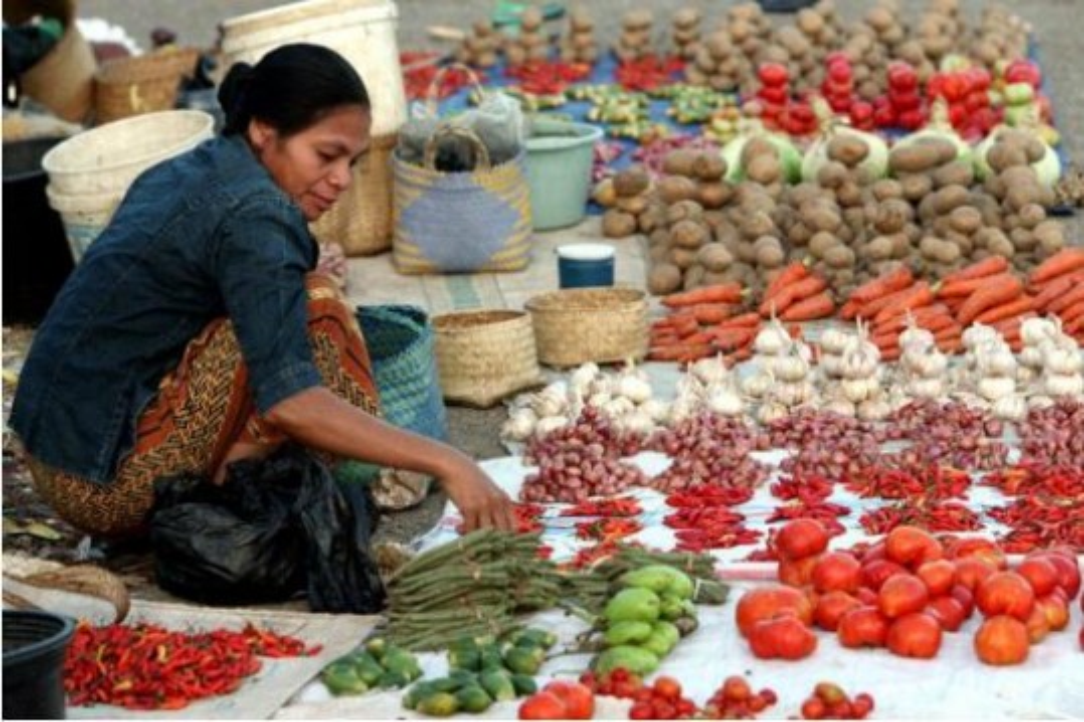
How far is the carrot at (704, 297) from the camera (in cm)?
763.7
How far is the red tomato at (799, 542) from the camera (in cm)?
476.2
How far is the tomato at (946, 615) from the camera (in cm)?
455.9
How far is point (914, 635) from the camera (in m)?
4.441
